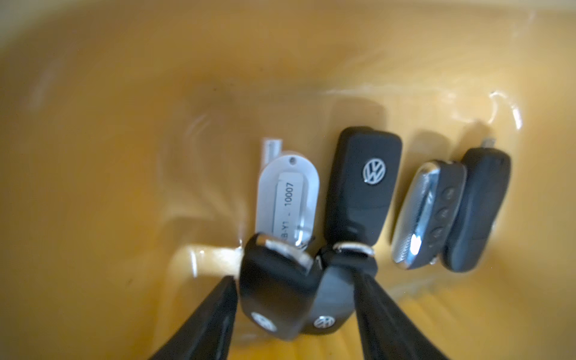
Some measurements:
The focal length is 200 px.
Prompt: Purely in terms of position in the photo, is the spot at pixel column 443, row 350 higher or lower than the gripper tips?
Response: lower

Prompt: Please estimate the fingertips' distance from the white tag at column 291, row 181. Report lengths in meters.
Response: 0.048 m

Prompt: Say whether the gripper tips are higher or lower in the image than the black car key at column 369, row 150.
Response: lower

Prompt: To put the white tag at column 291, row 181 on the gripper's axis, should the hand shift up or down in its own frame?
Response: up

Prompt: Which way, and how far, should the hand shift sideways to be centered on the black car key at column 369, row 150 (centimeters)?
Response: 3.3 cm right

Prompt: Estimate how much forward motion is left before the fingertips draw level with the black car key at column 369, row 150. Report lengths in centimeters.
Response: 2.1 cm

